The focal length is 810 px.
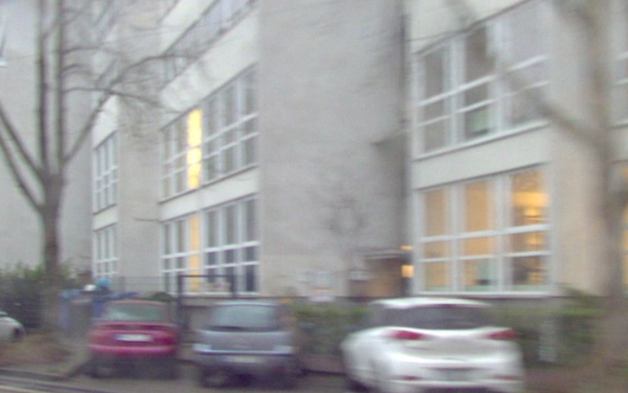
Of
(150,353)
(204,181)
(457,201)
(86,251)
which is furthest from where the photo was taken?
(86,251)

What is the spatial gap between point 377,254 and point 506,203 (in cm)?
567

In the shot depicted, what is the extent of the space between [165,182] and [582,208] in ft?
61.0

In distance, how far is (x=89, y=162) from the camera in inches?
1532

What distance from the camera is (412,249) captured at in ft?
80.5

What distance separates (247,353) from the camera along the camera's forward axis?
41.2 feet

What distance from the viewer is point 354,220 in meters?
20.6

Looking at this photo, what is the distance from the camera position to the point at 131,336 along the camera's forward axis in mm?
13929

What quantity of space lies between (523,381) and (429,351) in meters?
1.16

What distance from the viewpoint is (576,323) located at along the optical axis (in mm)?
15262

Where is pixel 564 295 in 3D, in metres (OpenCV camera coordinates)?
(5.38, 2.10, 17.83)

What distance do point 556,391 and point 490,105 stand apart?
13075 mm

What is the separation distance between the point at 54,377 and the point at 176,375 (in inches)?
84.9

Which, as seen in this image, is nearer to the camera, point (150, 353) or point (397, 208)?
point (150, 353)

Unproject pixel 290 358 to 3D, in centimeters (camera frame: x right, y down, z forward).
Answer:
(-39, 248, 1263)

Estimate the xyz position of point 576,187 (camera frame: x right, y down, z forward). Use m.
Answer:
(5.70, -0.16, 18.27)

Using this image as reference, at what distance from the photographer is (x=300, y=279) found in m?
23.3

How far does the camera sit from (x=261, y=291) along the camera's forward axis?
22745mm

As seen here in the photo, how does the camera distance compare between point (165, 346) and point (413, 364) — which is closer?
point (413, 364)

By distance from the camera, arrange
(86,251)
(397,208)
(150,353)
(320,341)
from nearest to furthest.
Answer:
(150,353), (320,341), (397,208), (86,251)

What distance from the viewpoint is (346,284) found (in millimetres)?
23870

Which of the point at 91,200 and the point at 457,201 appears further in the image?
the point at 91,200

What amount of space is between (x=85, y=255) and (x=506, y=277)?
80.2ft
